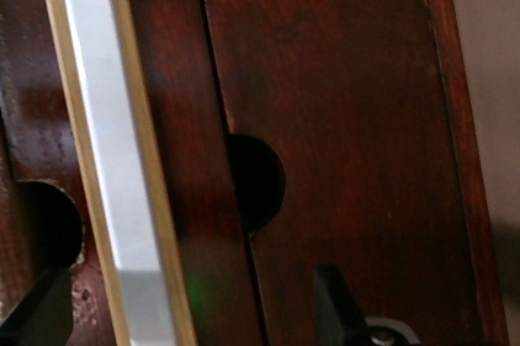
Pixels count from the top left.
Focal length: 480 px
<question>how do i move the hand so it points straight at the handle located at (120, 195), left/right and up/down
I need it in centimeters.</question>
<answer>2.0 to the left / 2.6 up</answer>
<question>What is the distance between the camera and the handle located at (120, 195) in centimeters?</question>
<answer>14.9</answer>
